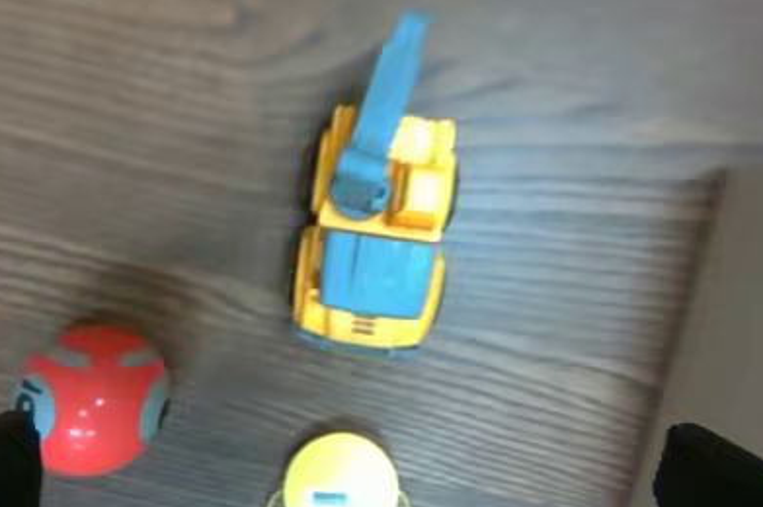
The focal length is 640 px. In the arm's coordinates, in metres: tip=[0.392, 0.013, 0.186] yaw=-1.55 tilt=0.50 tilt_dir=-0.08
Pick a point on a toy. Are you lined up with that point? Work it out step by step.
Toy: at (371, 264)
Spot straight below the gripper: (330, 324)
Gap right in the image: about 0.013 m
Gap up in the image: about 0.024 m
Image right, in the arm's axes = (cos(yaw), sin(yaw)) = (cos(-1.55), sin(-1.55)) = (0.021, -1.000)
Image up, in the arm's axes = (-sin(yaw), cos(yaw)) = (1.000, 0.021)
Move = gap right * image right + gap up * image up = 0.013 * (0.021, -1.000) + 0.024 * (1.000, 0.021) = (0.024, -0.012) m
Target = tip + move = (0.392, 0.013) + (0.024, -0.012) = (0.416, 0.001) m
Length of the move = sqrt(0.024^2 + (-0.012)^2) = 0.027 m
Lined up (within 0.02 m)? 0.027 >= 0.02, so no
